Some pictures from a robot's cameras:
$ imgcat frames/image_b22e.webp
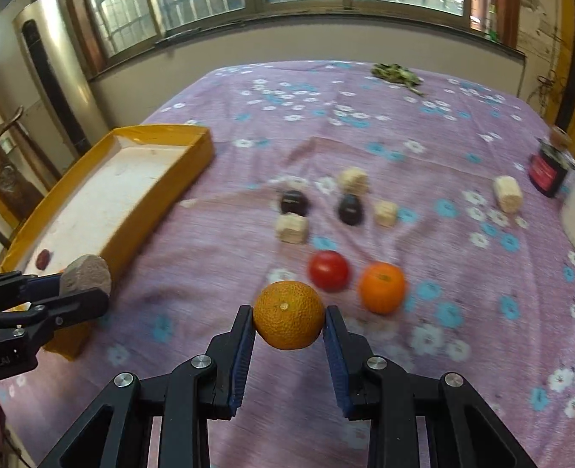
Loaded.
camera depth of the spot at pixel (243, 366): 8.0 centimeters
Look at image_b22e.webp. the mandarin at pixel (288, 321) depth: 9.9 centimeters
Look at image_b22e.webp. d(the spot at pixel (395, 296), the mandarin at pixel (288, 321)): 9.1 centimeters
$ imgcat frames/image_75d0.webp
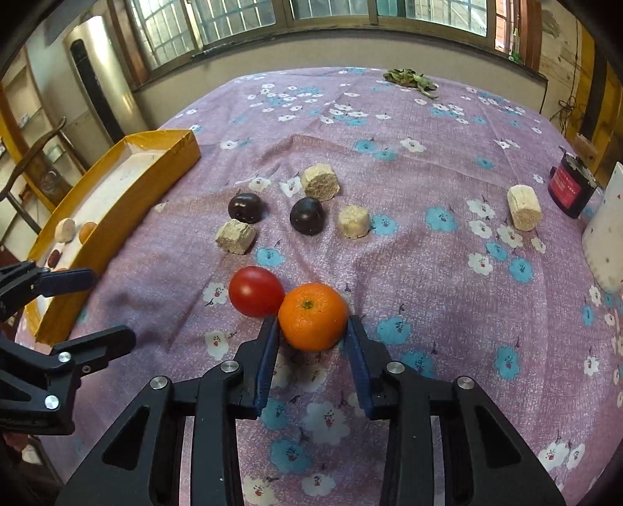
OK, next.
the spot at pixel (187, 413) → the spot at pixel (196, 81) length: 177.2 centimeters
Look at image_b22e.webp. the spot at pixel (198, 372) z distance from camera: 6.7 centimeters
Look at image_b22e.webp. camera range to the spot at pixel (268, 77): 48.9 centimeters
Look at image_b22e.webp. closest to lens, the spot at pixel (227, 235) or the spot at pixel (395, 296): The spot at pixel (395, 296)
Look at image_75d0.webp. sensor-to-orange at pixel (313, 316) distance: 10.8 centimeters
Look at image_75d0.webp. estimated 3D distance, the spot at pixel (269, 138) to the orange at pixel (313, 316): 23.5 centimeters
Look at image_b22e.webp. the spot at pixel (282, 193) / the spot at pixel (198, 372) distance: 20.4 centimeters
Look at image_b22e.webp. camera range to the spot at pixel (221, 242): 23.2 centimeters
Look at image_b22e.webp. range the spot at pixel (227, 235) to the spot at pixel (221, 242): 1.0 centimeters
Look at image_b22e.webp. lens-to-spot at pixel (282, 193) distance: 25.3 centimeters
